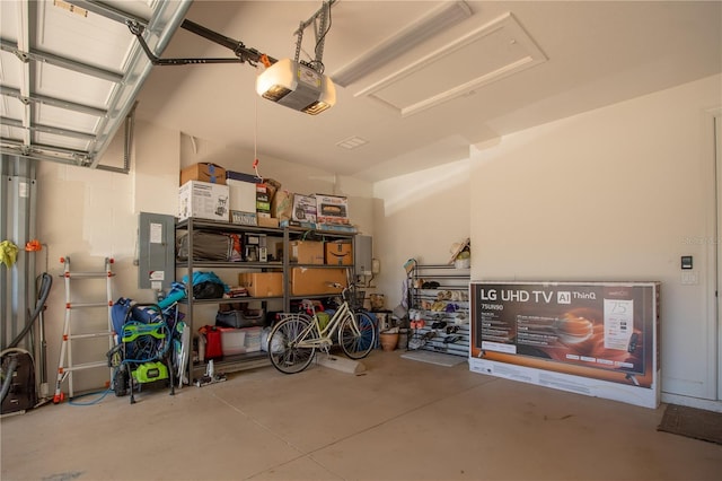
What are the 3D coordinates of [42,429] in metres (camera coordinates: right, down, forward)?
(-2.53, 1.50, 2.92)

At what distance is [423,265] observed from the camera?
6.04m

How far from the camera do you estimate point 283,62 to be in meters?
2.23

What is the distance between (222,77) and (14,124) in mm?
1589

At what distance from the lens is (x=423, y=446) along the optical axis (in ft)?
8.55

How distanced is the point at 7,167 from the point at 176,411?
280 cm

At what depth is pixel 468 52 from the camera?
2896mm

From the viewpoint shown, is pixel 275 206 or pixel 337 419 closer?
pixel 337 419

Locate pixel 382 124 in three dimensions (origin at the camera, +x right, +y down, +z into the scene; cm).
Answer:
(26, -137, 434)

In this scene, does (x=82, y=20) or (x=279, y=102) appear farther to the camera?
(x=279, y=102)

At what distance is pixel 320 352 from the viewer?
16.4ft

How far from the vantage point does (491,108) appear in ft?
12.9

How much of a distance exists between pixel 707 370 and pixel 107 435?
199 inches

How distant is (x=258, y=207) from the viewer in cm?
484

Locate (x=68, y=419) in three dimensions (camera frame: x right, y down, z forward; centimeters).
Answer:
(-247, 151, 311)

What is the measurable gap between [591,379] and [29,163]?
233 inches

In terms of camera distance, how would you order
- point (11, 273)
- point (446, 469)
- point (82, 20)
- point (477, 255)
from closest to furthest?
point (82, 20), point (446, 469), point (11, 273), point (477, 255)

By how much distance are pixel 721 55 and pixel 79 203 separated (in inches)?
239

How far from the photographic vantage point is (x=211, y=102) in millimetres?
3744

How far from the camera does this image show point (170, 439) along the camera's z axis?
2.73m

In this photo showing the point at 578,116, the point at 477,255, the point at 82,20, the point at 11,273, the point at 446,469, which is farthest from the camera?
the point at 477,255

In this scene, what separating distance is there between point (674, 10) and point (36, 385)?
236 inches

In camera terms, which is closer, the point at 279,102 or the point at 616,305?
the point at 279,102
